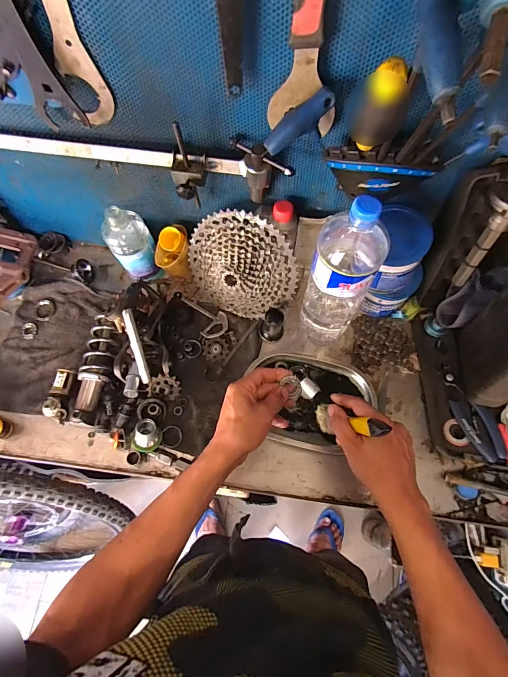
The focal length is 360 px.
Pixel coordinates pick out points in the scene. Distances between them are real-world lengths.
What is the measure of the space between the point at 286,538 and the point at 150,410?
90.9 cm

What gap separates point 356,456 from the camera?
0.443 metres

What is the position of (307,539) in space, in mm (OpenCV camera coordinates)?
(184, 693, 1232)

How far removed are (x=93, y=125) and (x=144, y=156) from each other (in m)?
0.071

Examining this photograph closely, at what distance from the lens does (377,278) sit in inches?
21.74

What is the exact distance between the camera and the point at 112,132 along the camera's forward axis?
482 mm

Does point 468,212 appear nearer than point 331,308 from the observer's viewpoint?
Yes

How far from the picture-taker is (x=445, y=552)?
1.245 feet

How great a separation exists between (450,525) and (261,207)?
3.311 feet

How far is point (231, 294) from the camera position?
620 millimetres

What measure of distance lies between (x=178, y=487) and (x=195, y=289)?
1.288 feet

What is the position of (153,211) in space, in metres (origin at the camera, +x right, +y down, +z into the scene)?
(-0.175, -0.222, 0.623)

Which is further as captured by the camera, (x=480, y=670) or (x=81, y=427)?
(x=81, y=427)

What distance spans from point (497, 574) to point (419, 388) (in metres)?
0.761

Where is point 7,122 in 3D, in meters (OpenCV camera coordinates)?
(-0.340, -0.298, 0.495)

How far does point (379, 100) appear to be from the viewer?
32.4 cm

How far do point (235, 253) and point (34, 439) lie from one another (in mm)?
455

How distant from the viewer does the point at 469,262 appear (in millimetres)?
529

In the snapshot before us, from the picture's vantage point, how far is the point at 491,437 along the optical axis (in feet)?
1.723

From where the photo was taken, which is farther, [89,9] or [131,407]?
[131,407]

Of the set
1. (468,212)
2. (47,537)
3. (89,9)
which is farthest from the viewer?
(47,537)

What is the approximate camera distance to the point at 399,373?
63.1 centimetres

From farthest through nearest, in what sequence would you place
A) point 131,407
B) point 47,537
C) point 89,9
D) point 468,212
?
point 47,537
point 131,407
point 468,212
point 89,9
